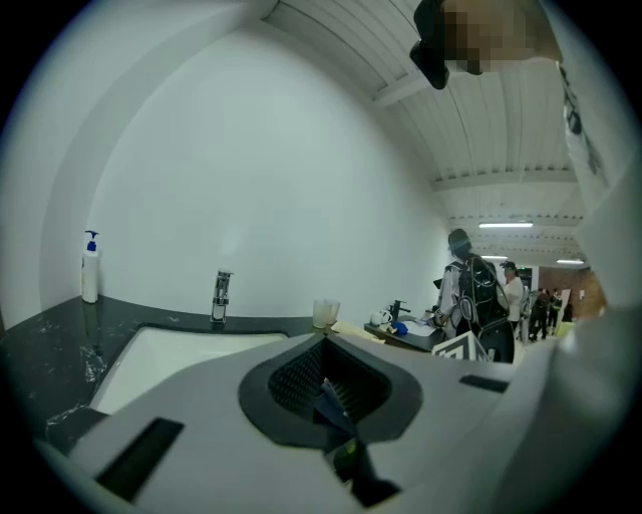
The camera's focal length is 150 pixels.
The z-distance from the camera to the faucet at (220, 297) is 420 millimeters.
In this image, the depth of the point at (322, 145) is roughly 729 millimeters.
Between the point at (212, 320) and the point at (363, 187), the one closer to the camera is the point at (212, 320).
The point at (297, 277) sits 671 millimeters from the camera.
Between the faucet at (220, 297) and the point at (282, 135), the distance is 734 millimeters.
